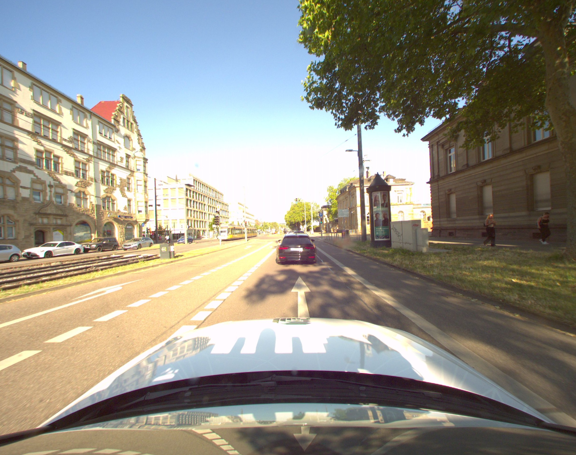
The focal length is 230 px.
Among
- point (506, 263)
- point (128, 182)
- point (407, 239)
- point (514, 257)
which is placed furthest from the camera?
point (128, 182)

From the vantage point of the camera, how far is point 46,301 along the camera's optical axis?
532cm

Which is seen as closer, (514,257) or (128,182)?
(514,257)

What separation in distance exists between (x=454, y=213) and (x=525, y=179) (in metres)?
6.62

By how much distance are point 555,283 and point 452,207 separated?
1788 centimetres

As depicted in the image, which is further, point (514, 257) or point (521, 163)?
point (521, 163)

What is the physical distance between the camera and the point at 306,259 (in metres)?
9.79

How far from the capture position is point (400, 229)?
13034 mm

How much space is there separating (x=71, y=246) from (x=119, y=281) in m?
22.7

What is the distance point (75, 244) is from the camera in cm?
2367

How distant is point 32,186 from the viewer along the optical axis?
2388 cm

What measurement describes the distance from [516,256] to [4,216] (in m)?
36.9

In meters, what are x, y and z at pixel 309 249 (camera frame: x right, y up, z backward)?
(0.92, -0.97, -9.96)

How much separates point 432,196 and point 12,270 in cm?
3076

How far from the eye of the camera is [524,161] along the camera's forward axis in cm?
1352

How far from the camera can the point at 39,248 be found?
67.9ft

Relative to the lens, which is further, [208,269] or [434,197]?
[434,197]

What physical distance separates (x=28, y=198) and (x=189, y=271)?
27045 mm

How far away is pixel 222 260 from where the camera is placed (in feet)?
39.5

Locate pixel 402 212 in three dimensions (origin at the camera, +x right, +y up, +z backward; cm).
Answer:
(2460, 320, -4947)

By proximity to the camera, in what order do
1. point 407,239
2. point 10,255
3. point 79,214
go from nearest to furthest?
point 407,239 → point 10,255 → point 79,214

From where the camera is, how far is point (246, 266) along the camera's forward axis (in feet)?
32.6

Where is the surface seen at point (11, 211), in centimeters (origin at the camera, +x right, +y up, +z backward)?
(-2615, 143, -2182)
